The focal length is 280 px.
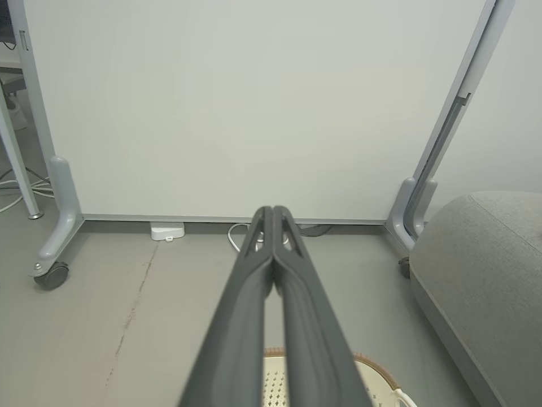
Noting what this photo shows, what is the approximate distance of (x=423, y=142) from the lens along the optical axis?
772 mm

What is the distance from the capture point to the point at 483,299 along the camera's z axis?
0.469 meters

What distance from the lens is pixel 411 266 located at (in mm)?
678

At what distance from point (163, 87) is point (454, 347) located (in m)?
0.818

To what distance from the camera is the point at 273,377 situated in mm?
431

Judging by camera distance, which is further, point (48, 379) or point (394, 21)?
point (394, 21)

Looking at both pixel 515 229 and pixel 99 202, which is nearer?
pixel 515 229

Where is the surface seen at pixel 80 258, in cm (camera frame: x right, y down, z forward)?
(-49.7, 14.2, 73.6)

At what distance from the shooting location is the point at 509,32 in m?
0.622

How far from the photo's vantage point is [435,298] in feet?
1.917

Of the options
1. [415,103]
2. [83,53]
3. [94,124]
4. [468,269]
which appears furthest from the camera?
[415,103]

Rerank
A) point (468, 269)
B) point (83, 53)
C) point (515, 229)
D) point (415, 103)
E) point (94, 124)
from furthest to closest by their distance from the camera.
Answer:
point (415, 103) > point (94, 124) > point (83, 53) > point (468, 269) > point (515, 229)

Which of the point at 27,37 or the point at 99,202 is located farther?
the point at 99,202

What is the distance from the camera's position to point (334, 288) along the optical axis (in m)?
0.753

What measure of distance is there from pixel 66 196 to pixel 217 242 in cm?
40.9

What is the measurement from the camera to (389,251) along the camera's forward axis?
0.912 metres

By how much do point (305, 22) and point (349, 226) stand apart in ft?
2.209

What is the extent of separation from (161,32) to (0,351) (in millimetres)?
696

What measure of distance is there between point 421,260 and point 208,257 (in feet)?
1.808

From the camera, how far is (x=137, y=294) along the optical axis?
66.5 cm

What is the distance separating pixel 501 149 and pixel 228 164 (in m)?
0.832

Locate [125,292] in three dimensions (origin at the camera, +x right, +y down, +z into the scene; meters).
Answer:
(-0.342, 0.210, 0.666)

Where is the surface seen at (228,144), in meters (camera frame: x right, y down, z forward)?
(-0.105, -0.151, 0.702)
